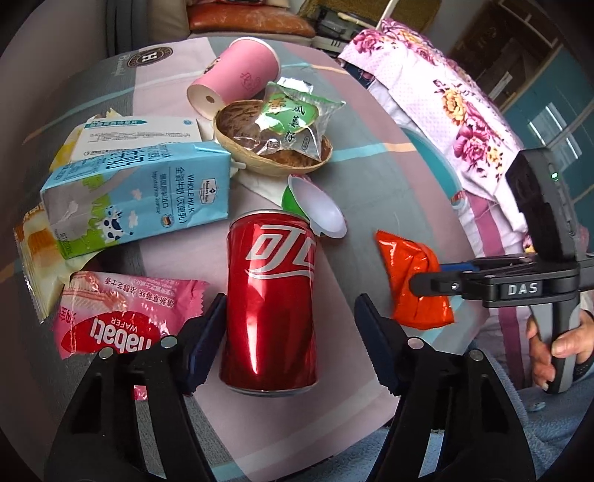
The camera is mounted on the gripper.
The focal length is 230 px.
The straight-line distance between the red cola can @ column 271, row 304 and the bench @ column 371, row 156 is 22.3 centimeters.
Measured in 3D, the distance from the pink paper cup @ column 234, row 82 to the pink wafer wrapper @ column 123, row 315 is 20.2 centimeters.
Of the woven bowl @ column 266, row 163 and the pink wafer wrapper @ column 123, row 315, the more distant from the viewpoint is the woven bowl.
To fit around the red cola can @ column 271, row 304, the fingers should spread 4.2 centimeters.
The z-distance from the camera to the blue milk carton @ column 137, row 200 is 10.6 centimeters.
